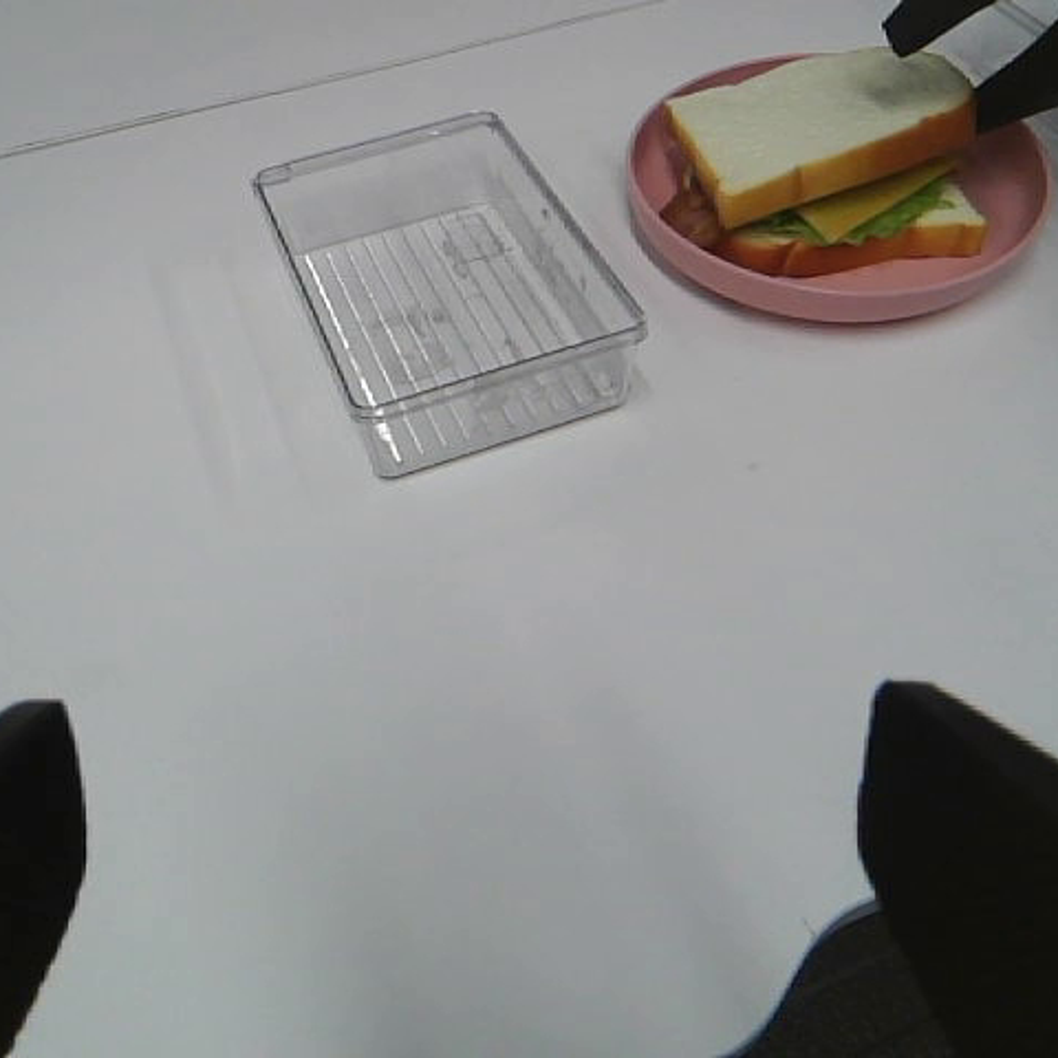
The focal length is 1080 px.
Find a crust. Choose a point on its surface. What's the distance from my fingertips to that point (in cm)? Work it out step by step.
Where the fingertips would meet: pixel (464, 766), depth ≈ 12.1 cm
Crust: pixel (765, 254), depth ≈ 53.2 cm
Forward = object depth − fingertip depth = 53.2 − 12.1 = 41.1 cm
Right of the fingertips ≈ 14.7 cm
Down from the fingertips ≈ -14.2 cm
Straight-line distance = √(forward² + right² + down²) = √(41.1² + 14.7² + (-14.2)²) = 45.9 cm
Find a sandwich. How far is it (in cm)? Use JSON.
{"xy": [825, 159], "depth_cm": 51.7}
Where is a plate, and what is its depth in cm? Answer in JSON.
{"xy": [1006, 177], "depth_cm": 56.2}
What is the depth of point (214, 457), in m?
0.490
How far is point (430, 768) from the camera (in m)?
0.385
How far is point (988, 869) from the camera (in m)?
0.097
